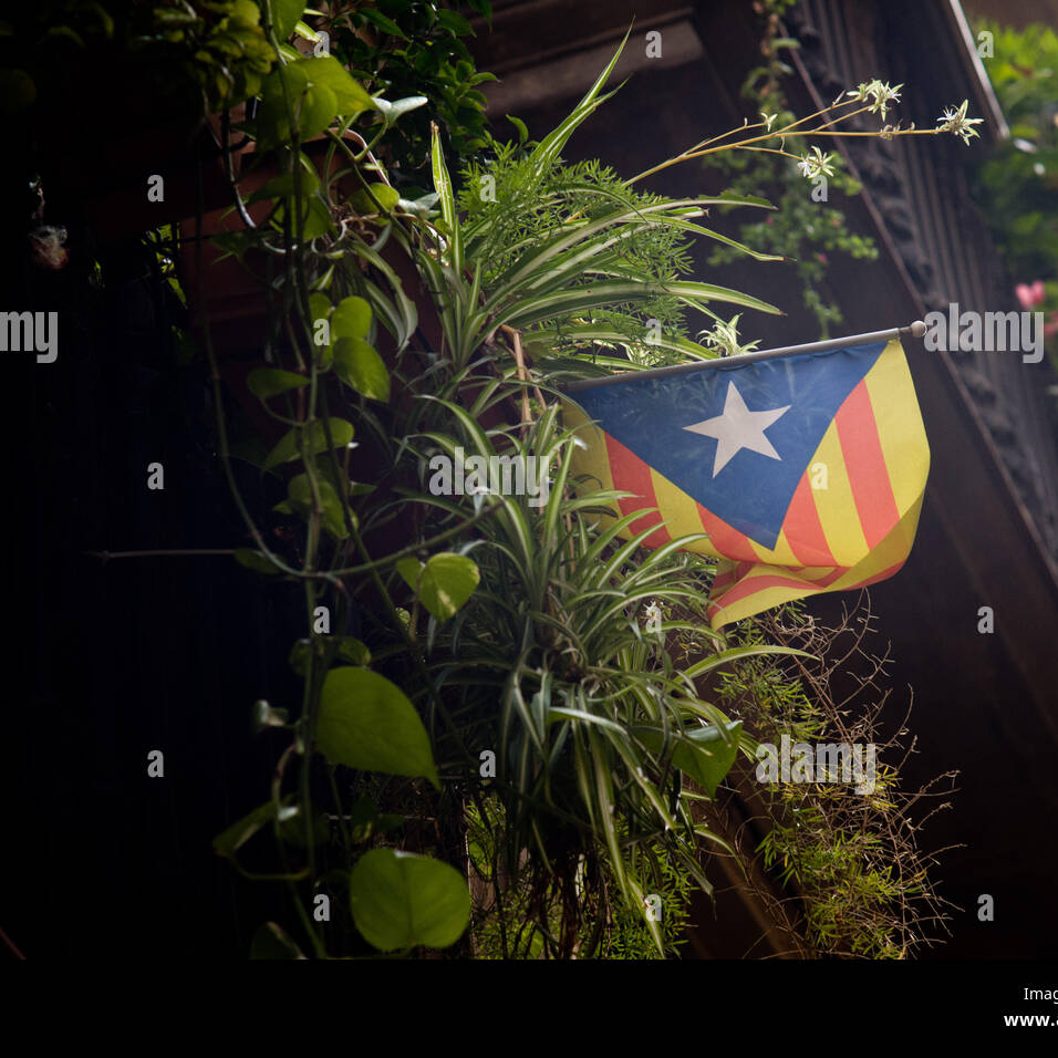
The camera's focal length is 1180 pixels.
Depth estimate for the estelada flag @ (770, 469), please. [meters] A rough figure will do. Digits only.
Answer:
1.4
please estimate depth for the metal flagpole @ (751, 358)
[meters] A rough figure will do. Digits only.
Answer:
1.4
From the surface at (751, 444), how far is the surface at (204, 656) (meters)? A rough figure will do. Digits only.
Answer:
0.7
